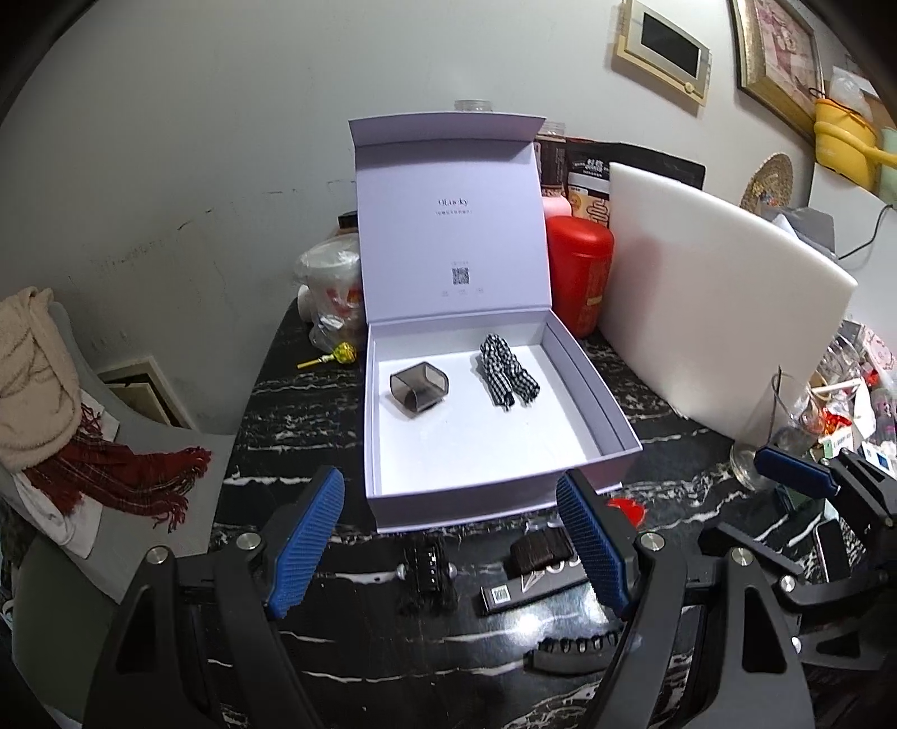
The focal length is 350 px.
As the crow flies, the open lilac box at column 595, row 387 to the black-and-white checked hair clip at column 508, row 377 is 10 centimeters.
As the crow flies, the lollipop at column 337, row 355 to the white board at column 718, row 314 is 44 centimeters.
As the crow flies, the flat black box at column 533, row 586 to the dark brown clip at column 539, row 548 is 3 centimeters.
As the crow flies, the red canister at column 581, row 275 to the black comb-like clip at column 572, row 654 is 39 centimeters.
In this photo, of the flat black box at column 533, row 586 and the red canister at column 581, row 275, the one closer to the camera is the flat black box.
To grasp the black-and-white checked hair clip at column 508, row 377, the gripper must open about 5 centimeters.
